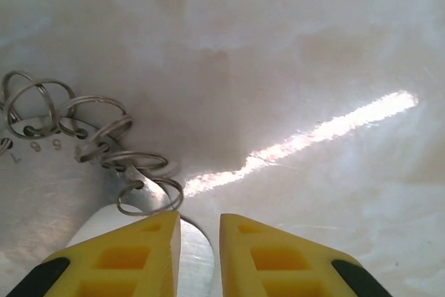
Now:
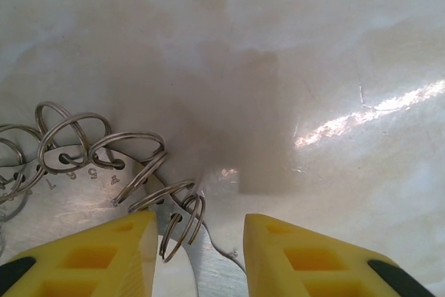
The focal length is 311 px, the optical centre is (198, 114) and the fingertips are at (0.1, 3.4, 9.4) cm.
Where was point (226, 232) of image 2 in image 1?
[188, 203]
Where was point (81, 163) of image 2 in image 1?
[45, 132]
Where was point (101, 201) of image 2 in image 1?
[66, 172]
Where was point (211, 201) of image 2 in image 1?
[173, 173]
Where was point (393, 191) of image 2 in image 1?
[327, 172]
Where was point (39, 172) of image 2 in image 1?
[3, 146]
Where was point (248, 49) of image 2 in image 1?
[203, 48]
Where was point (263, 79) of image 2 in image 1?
[216, 74]
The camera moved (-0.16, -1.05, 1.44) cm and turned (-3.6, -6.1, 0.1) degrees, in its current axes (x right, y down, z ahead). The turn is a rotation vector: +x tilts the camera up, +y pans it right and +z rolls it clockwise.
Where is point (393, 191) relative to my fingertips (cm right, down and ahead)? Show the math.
Match in image 1: (327, 172)
Lens distortion: small
With the camera's turn undone = (327, 172) rotated by (3.6, 6.1, -0.1) degrees = (366, 154)
Parallax in y = 154 - 191 = -37 px
Pixels from centre = 154 - 114 = 40 px
Depth = (focal length × move down - pixels from centre × move ahead) / parallax = (311 × (-1.05) - 40 × 1.44) / (-37) = (-326.55 - 57.6) / (-37) = -384.15 / (-37) = 10.4 cm
Right of the camera = (x - centre x) × depth / focal length = (393 - 198) × 10.4 / 311 = 6.5 cm
Down from the camera = (y - centre y) × depth / focal length = (191 - 114) × 10.4 / 311 = 2.6 cm
From the fingertips = (right, down, depth) - fingertips = (6.5, 2.6, 10.4) - (0.1, 3.4, 9.4) = (6.4, -0.8, 1.0) cm
Would the fingertips close on that exact spot? no
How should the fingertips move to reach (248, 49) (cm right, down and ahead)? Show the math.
Match in image 1: (203, 48)
Lens distortion: small
With the camera's turn undone = (203, 48) rotated by (3.6, 6.1, -0.1) degrees = (237, 27)
Parallax in y = 27 - 49 = -22 px
Pixels from centre = 27 - 114 = -87 px
Depth = (focal length × move down - pixels from centre × move ahead) / parallax = (311 × (-1.05) - (-87) × 1.44) / (-22) = (-326.55 - (-125.28)) / (-22) = -201.27 / (-22) = 9.1 cm
Right of the camera = (x - centre x) × depth / focal length = (248 - 198) × 9.1 / 311 = 1.5 cm
Down from the camera = (y - centre y) × depth / focal length = (49 - 114) × 9.1 / 311 = -1.9 cm
From the fingertips = (right, down, depth) - fingertips = (1.5, -1.9, 9.1) - (0.1, 3.4, 9.4) = (1.4, -5.3, -0.3) cm
Would the fingertips close on that exact spot? no
